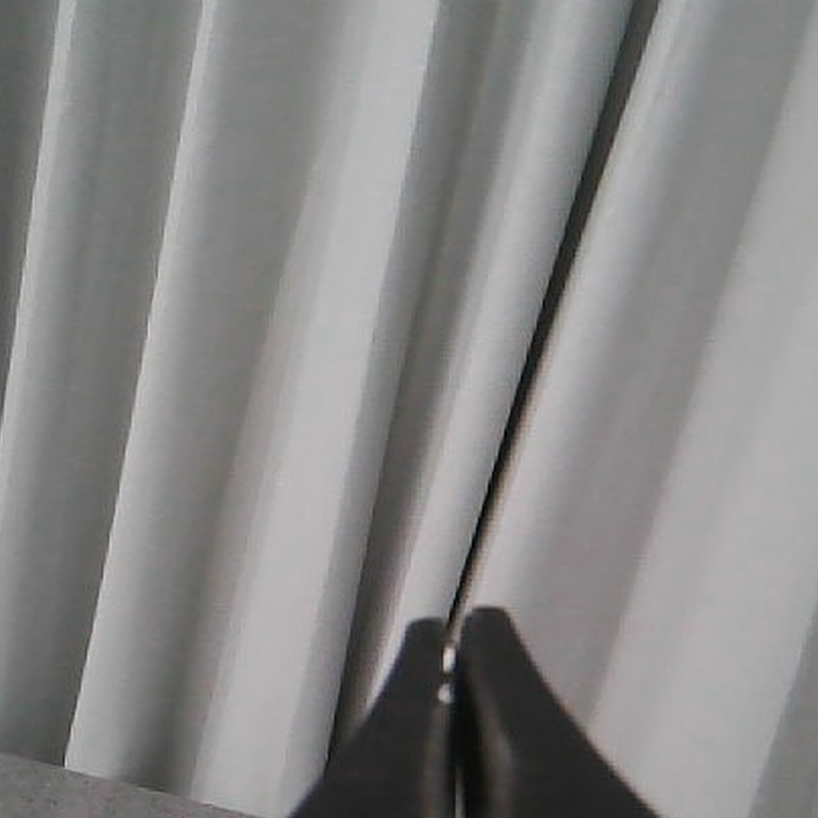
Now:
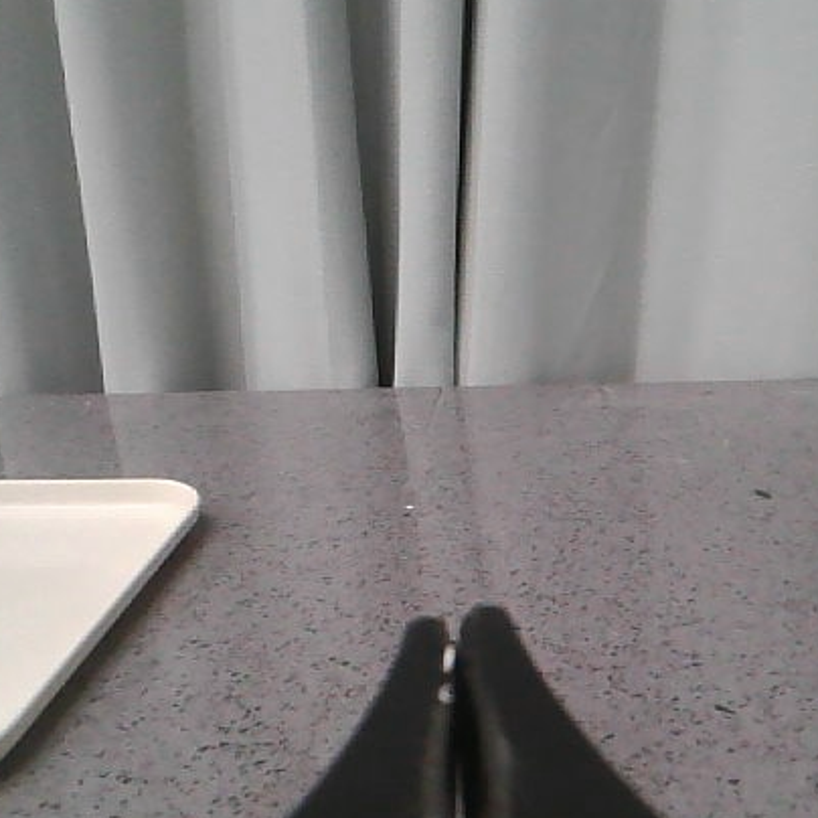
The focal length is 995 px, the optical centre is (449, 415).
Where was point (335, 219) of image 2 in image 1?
[315, 679]
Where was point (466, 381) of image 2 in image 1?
out of view
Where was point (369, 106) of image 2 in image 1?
[371, 585]
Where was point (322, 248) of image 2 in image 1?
[297, 700]
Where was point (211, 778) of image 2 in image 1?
out of view
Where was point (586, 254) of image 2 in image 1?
hidden
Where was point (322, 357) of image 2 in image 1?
[270, 790]
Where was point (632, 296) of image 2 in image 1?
hidden
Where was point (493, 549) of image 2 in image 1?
out of view
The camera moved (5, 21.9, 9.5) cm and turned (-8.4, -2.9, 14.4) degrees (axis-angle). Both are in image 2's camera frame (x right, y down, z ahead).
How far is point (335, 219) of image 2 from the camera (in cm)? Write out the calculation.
Match in image 1: (315, 679)
Lens distortion: small
Corrected for the turn = (315, 679) rotated by (8.4, 2.9, -14.4) degrees = (418, 546)
Disparity in y = 546 - 219 = 327 px
Pixels from centre = 546 - 415 = 131 px
Depth = (focal length * move down - pixels from centre * move ahead) / disparity = (995 * 21.9 - 131 * 9.5) / 327 = (21790.5 - 1244.5) / 327 = 20546 / 327 = 62.8 cm
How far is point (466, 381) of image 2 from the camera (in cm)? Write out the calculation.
Match in image 1: out of view, so can't triangulate
Estimated depth ~ 65.9 cm
